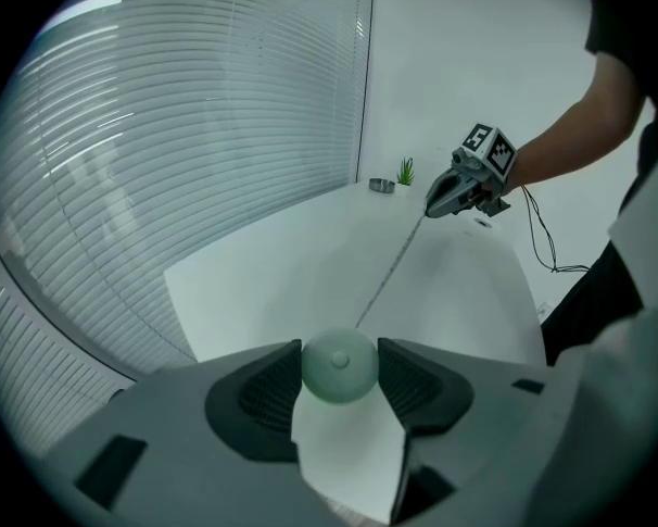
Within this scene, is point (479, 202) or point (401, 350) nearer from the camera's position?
point (401, 350)

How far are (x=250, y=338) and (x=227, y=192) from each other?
1.077ft

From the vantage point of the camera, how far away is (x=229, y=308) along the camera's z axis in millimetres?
203

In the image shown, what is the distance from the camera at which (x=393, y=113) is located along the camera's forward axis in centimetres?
46.2

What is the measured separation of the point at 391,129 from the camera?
0.503 metres

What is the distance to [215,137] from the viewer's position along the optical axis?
24.8 centimetres

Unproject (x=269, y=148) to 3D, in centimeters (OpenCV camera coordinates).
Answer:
(-15.5, -29.4, 35.6)

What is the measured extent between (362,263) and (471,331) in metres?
0.193

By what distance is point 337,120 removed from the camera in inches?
18.26

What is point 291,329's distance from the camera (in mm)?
184

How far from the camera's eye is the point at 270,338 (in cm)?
17.6

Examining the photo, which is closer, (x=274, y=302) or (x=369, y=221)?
(x=274, y=302)

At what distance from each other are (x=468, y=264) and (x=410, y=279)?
0.492 ft

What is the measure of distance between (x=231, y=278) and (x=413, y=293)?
279mm

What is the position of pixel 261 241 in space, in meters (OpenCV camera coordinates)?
(-0.135, -0.043, 0.313)

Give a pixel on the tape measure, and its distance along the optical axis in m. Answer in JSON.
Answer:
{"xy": [340, 364], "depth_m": 0.096}

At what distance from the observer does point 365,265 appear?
0.868 ft

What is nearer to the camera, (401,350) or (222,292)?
(401,350)
